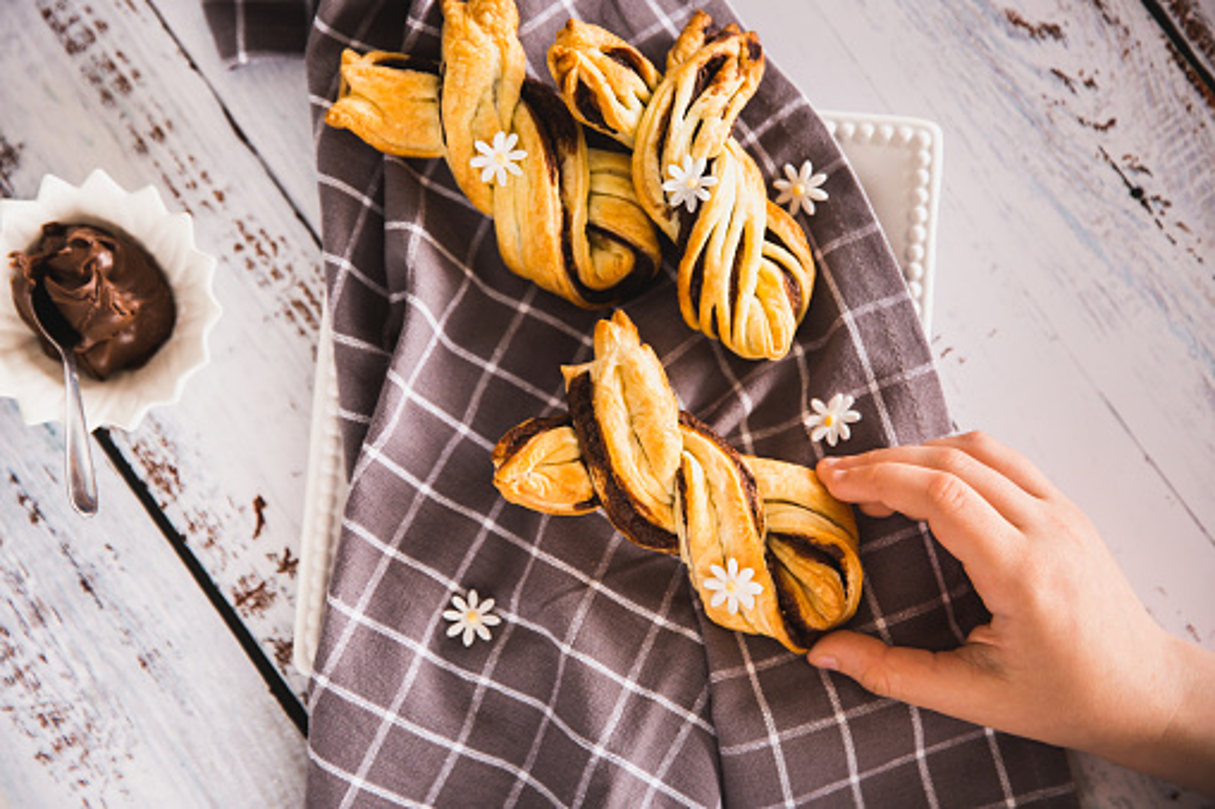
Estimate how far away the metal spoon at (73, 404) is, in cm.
62.7
